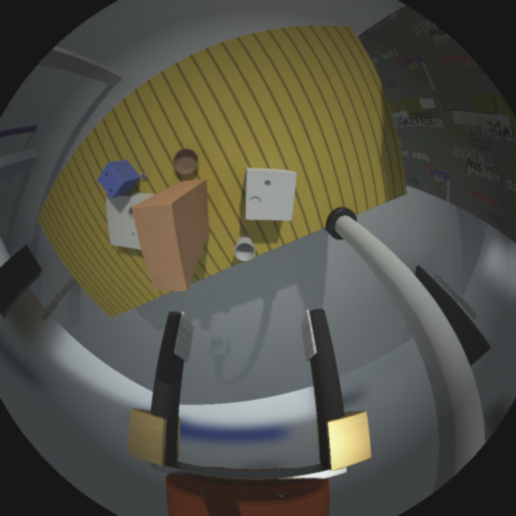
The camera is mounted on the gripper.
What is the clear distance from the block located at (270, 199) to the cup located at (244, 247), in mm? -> 58
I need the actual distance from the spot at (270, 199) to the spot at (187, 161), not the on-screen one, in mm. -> 206
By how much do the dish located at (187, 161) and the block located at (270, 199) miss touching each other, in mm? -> 104
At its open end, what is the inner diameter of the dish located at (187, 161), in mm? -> 54
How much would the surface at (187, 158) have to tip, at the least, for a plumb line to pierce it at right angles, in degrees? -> 1
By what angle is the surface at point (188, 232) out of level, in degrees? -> 90
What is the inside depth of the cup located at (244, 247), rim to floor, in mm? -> 54
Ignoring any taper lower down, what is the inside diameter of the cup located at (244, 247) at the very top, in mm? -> 45
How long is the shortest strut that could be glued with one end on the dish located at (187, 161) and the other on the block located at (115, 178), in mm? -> 97
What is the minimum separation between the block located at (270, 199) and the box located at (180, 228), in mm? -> 88
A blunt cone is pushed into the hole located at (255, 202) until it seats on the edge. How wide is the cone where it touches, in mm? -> 24
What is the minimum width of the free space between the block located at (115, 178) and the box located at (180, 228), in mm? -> 114
